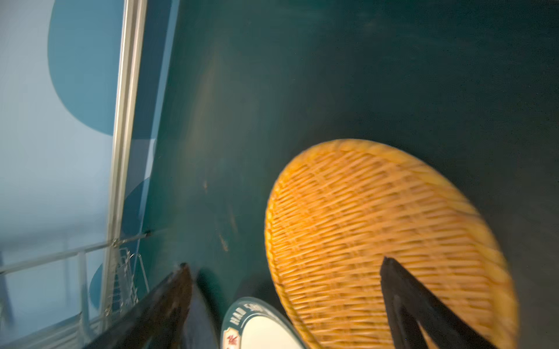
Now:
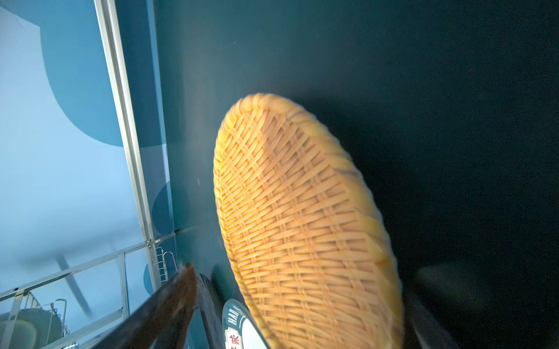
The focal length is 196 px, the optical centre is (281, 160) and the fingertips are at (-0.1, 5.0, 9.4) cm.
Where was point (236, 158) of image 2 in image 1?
[305, 186]
